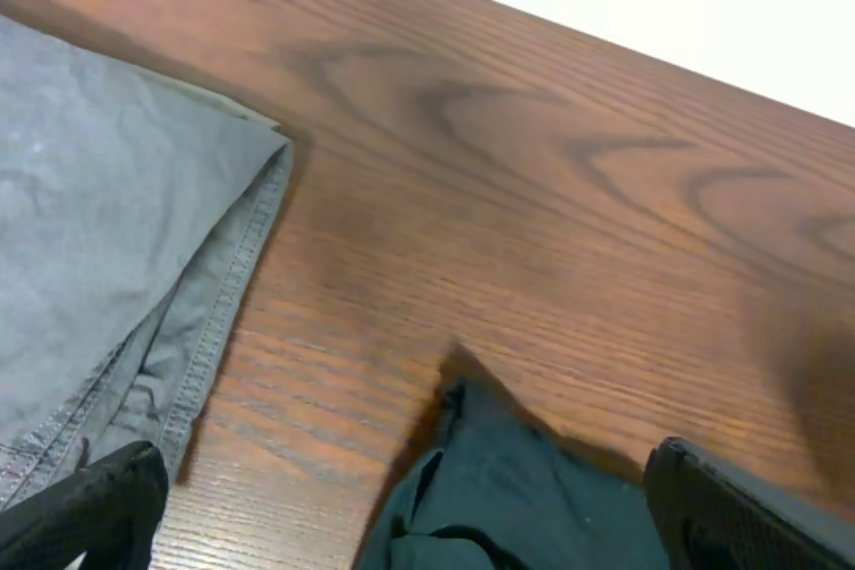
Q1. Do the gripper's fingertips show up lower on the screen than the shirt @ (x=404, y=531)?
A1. No.

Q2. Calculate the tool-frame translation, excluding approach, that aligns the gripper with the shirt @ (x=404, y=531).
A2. Aligning the claw with the shirt @ (x=404, y=531) in the gripper's frame takes 0.2 centimeters left and 17.7 centimeters down.

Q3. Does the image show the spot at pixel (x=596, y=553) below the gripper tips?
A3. Yes.

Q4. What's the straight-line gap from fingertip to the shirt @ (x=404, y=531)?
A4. The fingertips are 21.7 centimeters from the shirt @ (x=404, y=531).

